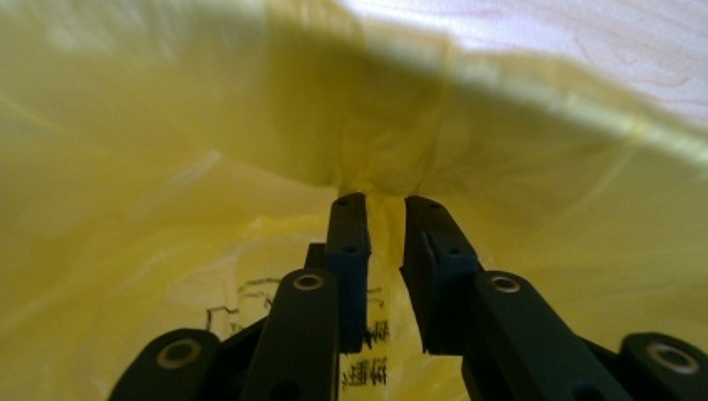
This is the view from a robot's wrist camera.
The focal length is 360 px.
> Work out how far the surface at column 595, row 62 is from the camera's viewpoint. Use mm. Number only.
197
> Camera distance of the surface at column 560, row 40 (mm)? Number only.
192
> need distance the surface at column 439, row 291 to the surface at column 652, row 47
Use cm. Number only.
22.1
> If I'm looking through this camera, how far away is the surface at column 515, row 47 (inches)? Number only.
7.4
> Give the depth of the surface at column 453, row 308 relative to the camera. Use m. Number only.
0.078
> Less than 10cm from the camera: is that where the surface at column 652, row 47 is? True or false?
False
